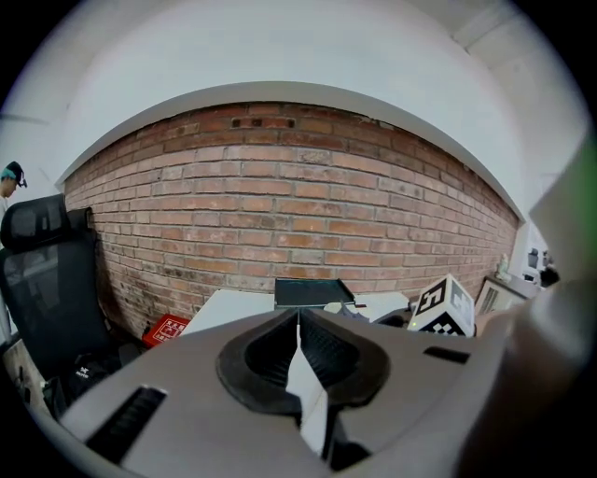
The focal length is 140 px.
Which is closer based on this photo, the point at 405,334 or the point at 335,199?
the point at 405,334

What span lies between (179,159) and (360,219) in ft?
2.405

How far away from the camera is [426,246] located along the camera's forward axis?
52.7 cm

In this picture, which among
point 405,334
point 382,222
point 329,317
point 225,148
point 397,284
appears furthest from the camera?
point 397,284

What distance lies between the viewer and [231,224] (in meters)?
0.468

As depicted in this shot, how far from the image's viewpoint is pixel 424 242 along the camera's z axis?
1.716 ft

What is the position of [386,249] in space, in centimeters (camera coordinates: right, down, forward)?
(35.9, 4.2, 51.7)

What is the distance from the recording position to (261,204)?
461 mm

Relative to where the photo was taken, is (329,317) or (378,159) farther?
(378,159)

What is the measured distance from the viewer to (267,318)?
86mm

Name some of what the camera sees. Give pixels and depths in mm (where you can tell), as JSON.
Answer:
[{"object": "black box", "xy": [312, 291], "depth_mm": 445}, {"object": "black office chair", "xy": [47, 280]}, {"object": "red crate", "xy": [165, 329]}]

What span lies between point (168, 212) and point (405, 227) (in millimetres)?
972

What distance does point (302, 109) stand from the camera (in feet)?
1.297

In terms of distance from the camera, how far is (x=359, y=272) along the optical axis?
1.740 feet

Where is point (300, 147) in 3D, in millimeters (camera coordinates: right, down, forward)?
(9, -309, 428)

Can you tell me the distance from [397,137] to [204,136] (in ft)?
2.459

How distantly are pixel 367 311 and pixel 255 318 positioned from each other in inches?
14.94

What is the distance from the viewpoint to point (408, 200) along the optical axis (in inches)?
18.87
